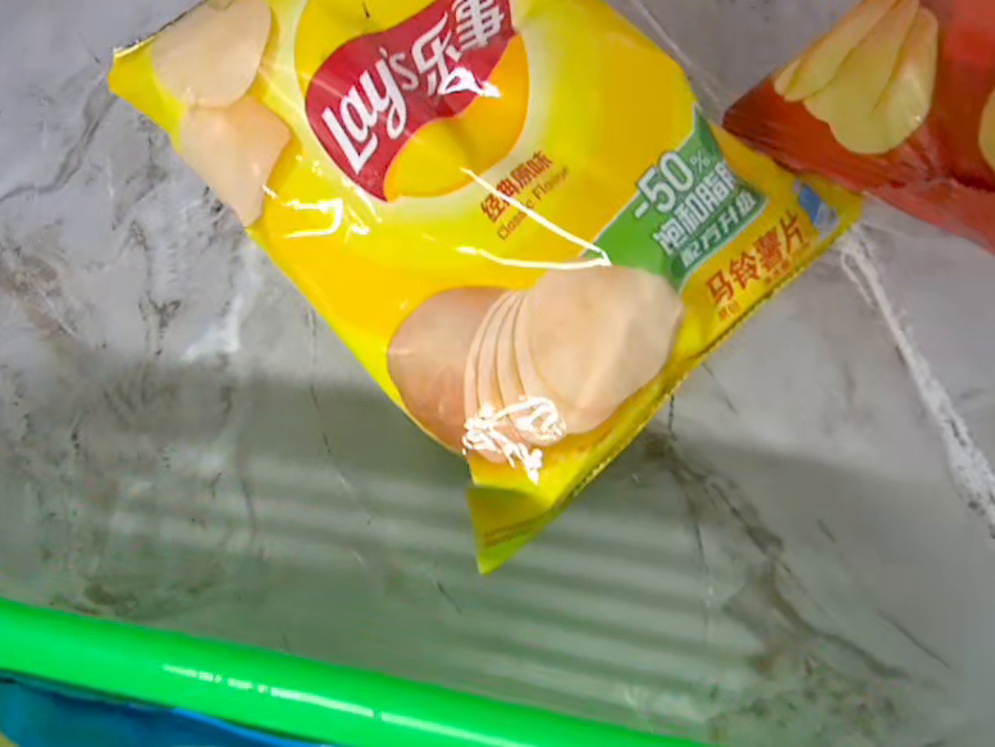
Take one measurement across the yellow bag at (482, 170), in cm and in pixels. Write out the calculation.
Real size ≈ 13.0 cm
Opposite edges: (313, 304), (647, 40)
Apparent size = sqrt((647 - 313)^2 + (304 - 40)^2) = 426 px
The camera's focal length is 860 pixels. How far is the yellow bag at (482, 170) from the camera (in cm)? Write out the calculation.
Depth = focal length * real size / apparent size = 860 * 13.0 / 426 = 26.2 cm
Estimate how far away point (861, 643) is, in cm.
28.9
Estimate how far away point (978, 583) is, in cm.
28.6
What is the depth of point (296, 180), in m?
0.275
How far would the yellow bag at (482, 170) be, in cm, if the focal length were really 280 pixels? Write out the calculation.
Depth = focal length * real size / apparent size = 280 * 13.0 / 426 = 8.5 cm
